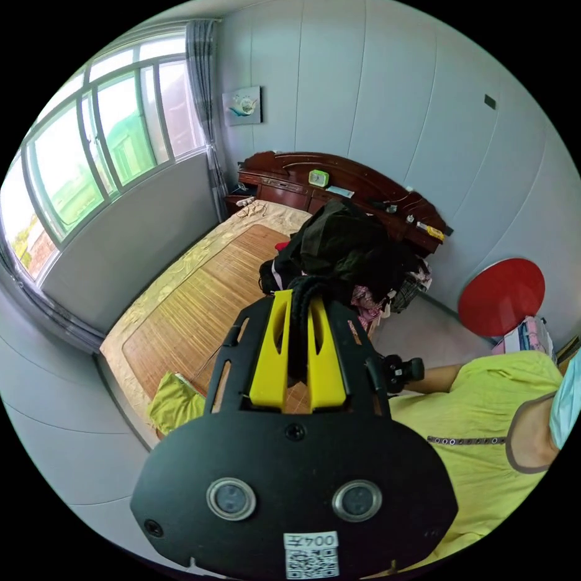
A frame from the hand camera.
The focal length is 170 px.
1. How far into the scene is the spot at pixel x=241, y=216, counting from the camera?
I'd say 2.18 m.
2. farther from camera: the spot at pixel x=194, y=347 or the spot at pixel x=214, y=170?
The spot at pixel x=214, y=170 is further.
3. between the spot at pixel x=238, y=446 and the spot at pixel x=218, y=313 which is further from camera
The more distant is the spot at pixel x=218, y=313.
